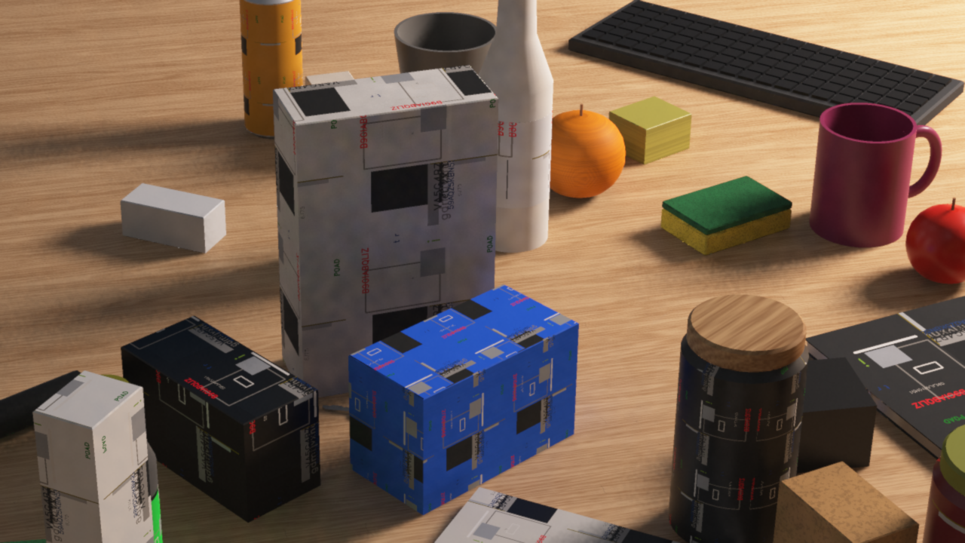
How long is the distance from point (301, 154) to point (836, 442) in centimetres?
40.7

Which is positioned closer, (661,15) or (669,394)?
(669,394)

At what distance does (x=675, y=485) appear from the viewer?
1.32m

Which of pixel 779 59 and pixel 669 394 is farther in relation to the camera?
pixel 779 59

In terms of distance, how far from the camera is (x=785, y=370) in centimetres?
126.2

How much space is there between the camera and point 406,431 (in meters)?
1.34

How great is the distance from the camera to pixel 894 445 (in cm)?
144.0

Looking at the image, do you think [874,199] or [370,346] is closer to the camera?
[370,346]

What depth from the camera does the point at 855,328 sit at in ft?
5.11

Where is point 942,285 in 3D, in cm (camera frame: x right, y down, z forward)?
(36.3, 1.1, 164.0)

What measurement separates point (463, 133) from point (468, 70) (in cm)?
5.9

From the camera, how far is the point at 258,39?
180.5cm

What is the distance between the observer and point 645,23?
2.07m

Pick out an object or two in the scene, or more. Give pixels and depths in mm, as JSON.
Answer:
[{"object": "sponge", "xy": [726, 215], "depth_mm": 1684}, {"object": "block", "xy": [652, 129], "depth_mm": 1808}]

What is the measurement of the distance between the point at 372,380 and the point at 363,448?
0.06 meters

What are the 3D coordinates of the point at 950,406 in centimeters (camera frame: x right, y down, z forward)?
(33.0, 9.5, 146.5)

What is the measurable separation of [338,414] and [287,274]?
105mm

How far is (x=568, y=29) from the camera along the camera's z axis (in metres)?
2.09
